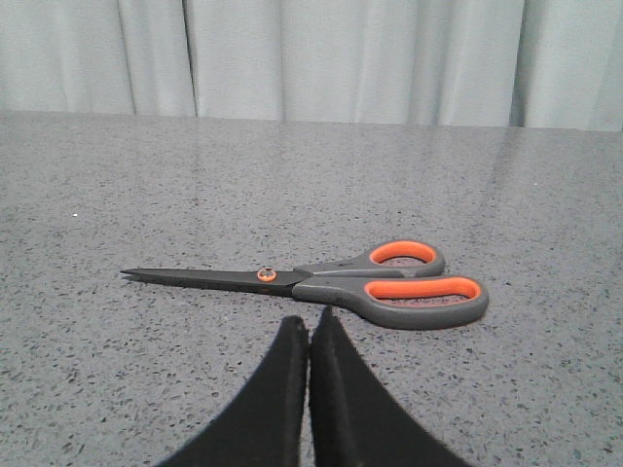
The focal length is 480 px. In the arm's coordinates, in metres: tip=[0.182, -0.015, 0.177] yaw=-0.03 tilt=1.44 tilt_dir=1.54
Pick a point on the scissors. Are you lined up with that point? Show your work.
Scissors: at (321, 282)
Spot straight below the gripper: below the image
Offset right in the image ≈ 0.010 m
Offset up in the image ≈ 0.123 m
Image right, in the arm's axes = (cos(yaw), sin(yaw)) = (cos(-0.03), sin(-0.03)) = (1.000, -0.030)
Image up, in the arm's axes = (-sin(yaw), cos(yaw)) = (0.030, 1.000)
Move = offset right · image right + offset up · image up = 0.010 · (1.000, -0.030) + 0.123 · (0.030, 1.000) = (0.014, 0.123) m
Goal = tip + move = (0.182, -0.015) + (0.014, 0.123) = (0.196, 0.108) m
Length of the move = √(0.014² + 0.123²) = 0.124 m
Lined up (within 0.02 m)? 0.124 ≥ 0.02, so no
